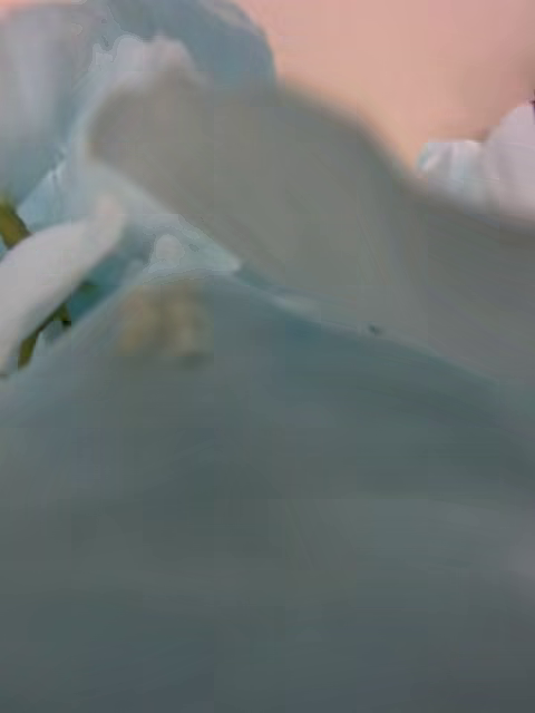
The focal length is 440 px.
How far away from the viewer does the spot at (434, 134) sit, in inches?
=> It's about 10.8 in away.
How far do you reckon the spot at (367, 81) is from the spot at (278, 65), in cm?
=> Best guess: 5.6 cm.
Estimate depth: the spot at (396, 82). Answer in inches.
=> I'd say 10.4 in.
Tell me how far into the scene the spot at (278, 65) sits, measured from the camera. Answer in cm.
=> 24.7 cm from the camera.
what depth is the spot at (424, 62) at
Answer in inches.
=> Estimated at 10.5 in.
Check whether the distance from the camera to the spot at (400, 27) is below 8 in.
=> no
